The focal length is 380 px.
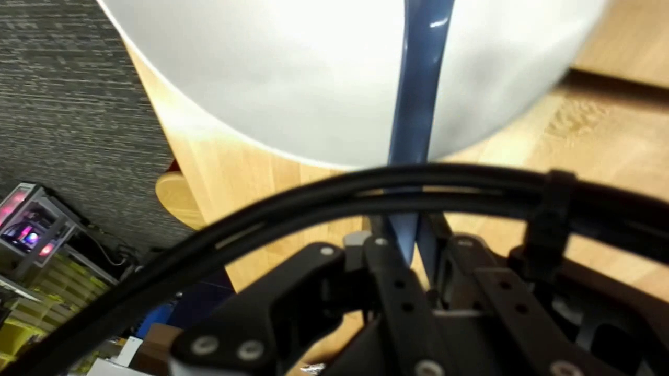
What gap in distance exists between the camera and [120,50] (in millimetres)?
1767

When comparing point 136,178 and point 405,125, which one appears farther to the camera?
point 136,178

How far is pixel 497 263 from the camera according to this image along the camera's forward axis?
122mm

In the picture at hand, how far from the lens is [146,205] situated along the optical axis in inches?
118.84

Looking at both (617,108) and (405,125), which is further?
(617,108)

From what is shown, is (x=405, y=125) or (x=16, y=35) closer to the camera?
(x=405, y=125)

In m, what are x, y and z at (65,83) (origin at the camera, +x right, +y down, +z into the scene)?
(-1.468, -0.575, 2.090)

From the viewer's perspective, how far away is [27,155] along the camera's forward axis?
2.96 m

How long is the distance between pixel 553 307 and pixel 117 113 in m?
2.48

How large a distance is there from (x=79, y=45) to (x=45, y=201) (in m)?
2.31

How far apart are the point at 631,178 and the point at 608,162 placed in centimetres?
2.1

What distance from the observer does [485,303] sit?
0.307 feet

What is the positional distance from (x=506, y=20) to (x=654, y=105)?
97mm

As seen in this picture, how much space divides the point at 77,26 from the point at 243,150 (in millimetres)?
1893

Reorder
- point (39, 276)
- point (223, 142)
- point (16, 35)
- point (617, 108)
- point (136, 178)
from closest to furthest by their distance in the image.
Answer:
1. point (617, 108)
2. point (223, 142)
3. point (16, 35)
4. point (136, 178)
5. point (39, 276)

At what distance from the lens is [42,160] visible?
2.95 m

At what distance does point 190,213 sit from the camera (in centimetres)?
119.1

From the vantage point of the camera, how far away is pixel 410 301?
0.09m

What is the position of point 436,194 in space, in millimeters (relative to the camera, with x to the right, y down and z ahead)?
(32, 2, 123)

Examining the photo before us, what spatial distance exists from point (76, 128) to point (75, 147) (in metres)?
0.27

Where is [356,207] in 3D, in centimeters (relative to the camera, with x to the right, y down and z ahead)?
(0.7, 0.6, 12.4)

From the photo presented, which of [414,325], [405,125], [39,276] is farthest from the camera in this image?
[39,276]

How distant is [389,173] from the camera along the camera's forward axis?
0.12 m
